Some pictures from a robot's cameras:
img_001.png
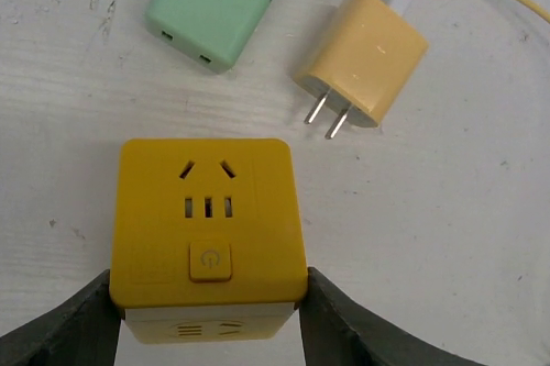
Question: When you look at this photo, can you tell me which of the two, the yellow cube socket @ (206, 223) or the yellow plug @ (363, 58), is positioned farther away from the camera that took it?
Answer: The yellow plug

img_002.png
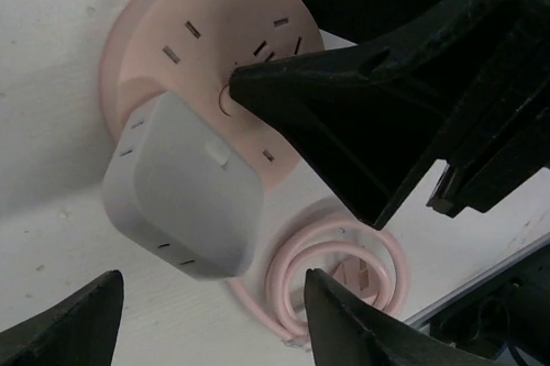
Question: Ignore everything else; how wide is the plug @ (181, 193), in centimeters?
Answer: ~6.9 centimetres

